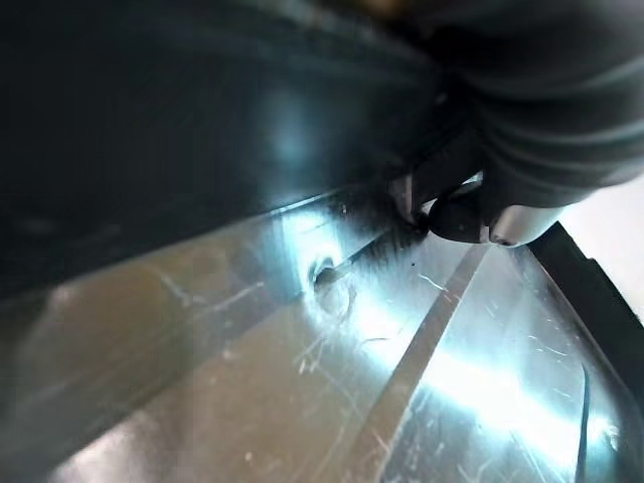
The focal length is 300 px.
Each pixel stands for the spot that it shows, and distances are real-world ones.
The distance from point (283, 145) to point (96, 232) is 0.032 metres.
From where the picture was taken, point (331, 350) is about 0.066 metres away.
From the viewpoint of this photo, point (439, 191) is 0.083 metres away.
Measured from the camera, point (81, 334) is 0.043 metres away.
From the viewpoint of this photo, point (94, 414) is 0.040 metres away.
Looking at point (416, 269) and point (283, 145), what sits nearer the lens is point (283, 145).
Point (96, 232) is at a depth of 0.045 metres.
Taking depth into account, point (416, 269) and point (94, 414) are 0.083 metres apart.
